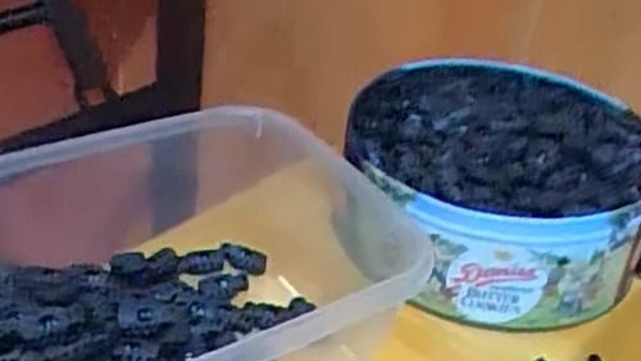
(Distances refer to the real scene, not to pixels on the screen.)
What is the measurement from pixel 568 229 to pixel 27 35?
1.459ft

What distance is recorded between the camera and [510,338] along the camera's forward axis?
466 millimetres

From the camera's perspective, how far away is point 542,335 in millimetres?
473

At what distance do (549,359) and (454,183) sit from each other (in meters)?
0.108

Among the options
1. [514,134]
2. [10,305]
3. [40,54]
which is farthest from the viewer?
[40,54]

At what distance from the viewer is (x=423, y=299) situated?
46.8cm

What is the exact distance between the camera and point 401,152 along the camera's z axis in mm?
514

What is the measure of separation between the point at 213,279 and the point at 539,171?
0.625 ft

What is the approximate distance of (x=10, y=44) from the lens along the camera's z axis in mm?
682

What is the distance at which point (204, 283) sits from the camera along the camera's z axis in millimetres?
458

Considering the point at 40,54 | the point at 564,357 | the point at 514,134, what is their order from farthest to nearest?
the point at 40,54
the point at 514,134
the point at 564,357

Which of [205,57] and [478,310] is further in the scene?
[205,57]

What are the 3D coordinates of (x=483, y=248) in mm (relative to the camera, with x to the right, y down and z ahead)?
(86, 36, 447)

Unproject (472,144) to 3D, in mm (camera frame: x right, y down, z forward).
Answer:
(92, -22, 516)

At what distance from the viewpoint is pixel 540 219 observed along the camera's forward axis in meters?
0.440

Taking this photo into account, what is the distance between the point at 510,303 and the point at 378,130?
0.138 m

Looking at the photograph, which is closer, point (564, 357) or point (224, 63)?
point (564, 357)

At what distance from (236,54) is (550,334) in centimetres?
36.5

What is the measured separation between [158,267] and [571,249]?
0.222 meters

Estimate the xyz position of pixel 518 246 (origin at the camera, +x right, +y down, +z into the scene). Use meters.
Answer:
(0.103, 0.034, 0.444)

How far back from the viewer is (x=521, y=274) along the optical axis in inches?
17.86

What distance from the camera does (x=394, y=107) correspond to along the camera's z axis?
21.65 inches

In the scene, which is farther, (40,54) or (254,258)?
(40,54)
